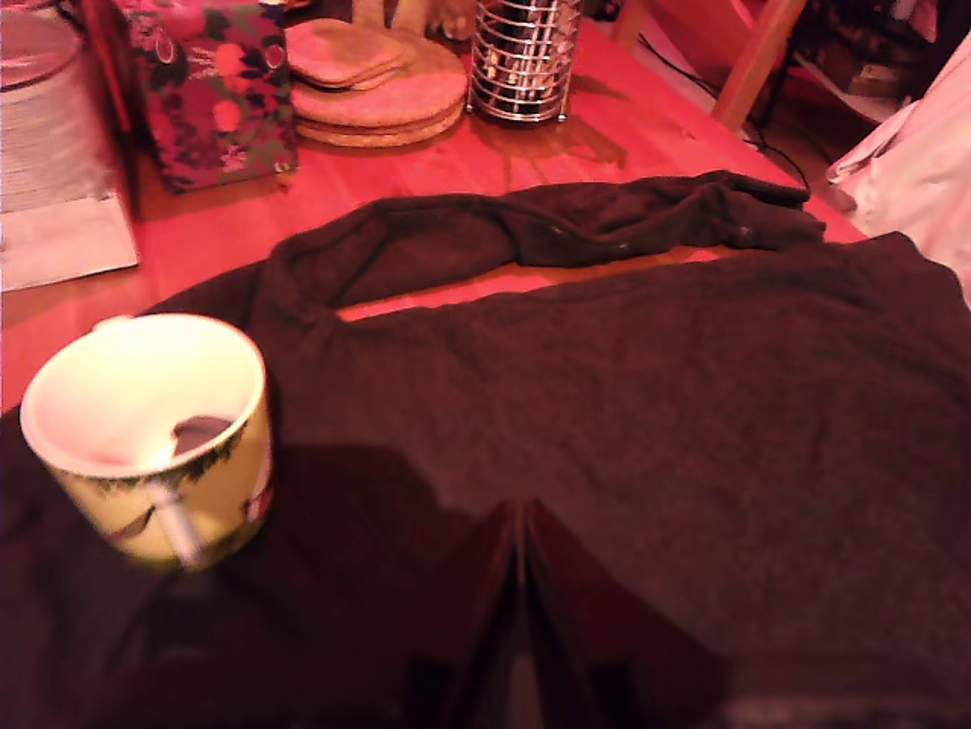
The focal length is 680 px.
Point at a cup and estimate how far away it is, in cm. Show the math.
Pixel: (146, 435)
Edges: (91, 332), (253, 534)
Apparent size = √((253 − 91)² + (534 − 332)²) = 259 px
Physical size ≈ 10.5 cm
Distance from the camera = focal length × physical size / apparent size = 680 × 10.5 / 259 = 27.6 cm
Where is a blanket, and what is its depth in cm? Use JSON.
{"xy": [683, 426], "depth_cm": 37.3}
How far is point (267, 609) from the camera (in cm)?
28.1
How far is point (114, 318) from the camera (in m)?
0.396
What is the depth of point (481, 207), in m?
0.458
